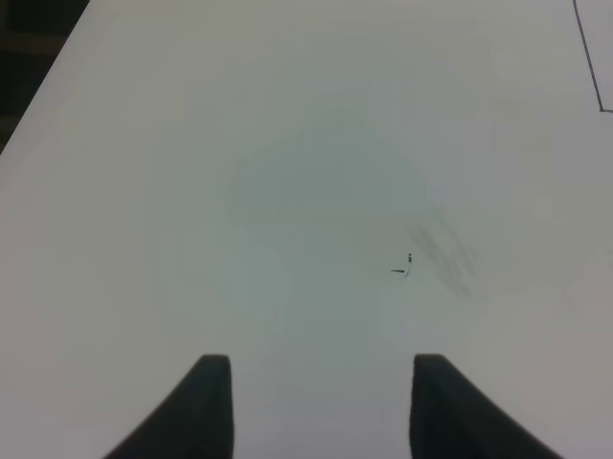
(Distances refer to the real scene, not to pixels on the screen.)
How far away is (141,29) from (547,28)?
372 millimetres

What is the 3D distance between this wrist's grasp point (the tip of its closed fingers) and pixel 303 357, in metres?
0.252

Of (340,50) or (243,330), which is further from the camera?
(340,50)

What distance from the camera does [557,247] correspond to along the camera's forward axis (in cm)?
41.8

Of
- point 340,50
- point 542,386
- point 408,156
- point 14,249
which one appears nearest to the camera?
point 542,386

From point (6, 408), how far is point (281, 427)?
0.322m

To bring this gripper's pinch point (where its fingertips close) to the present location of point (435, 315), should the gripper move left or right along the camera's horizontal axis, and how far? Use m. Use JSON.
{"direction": "right", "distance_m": 0.079}

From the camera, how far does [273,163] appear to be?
452 mm

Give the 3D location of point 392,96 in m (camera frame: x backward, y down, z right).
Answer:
(-0.492, -0.116, 0.068)

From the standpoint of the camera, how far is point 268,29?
0.533m

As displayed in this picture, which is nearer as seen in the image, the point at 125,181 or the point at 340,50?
the point at 125,181

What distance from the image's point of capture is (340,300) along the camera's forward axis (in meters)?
0.392

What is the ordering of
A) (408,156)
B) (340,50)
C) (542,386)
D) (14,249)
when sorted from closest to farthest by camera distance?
(542,386), (14,249), (408,156), (340,50)

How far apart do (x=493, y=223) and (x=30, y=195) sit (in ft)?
1.116

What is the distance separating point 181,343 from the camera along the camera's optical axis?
1.225ft

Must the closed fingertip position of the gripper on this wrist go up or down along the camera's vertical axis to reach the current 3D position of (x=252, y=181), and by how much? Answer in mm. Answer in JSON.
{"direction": "up", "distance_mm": 70}

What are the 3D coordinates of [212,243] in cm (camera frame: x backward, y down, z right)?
(-41.3, 0.7, -7.1)

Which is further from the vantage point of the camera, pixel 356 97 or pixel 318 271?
pixel 356 97

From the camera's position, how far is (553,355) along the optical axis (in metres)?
0.377

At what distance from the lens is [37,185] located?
1.427 ft

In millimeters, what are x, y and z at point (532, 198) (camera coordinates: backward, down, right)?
(-439, -26, 165)

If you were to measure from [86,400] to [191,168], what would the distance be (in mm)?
182

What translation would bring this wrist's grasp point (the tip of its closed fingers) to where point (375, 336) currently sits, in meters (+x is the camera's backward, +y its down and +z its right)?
(-0.256, 0.037, 0.039)

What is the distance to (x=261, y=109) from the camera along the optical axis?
1.578ft

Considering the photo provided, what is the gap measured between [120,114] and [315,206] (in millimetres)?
181

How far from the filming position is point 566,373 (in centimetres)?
37.1

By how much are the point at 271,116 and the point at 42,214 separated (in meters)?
0.189
